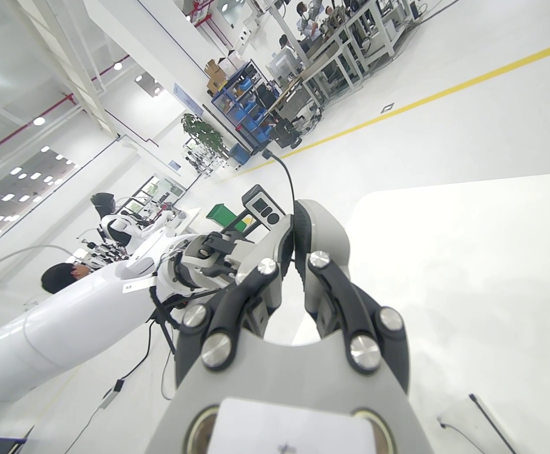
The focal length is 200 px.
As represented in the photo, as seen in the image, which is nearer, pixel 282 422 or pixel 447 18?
pixel 282 422

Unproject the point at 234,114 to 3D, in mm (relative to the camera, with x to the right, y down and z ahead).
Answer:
(-914, -2650, 4450)

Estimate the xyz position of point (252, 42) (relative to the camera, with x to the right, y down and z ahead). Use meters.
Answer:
(-0.510, -4.296, 4.281)

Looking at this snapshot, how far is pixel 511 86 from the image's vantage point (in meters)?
1.09

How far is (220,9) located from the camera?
16.300 ft

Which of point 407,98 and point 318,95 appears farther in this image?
point 318,95

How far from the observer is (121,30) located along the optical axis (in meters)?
3.55

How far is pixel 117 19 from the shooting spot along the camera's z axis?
11.169 feet

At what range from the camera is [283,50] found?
10.894 feet

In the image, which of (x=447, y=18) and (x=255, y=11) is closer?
(x=447, y=18)

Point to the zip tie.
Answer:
[287, 175]

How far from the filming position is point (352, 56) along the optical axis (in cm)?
282.3

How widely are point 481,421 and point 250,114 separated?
507.8 cm

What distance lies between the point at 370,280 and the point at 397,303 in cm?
6.5

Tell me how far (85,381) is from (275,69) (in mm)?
5880

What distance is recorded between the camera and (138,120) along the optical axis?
19.628 feet

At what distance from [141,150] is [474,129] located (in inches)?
293.32

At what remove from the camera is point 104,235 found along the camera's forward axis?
228.7 centimetres
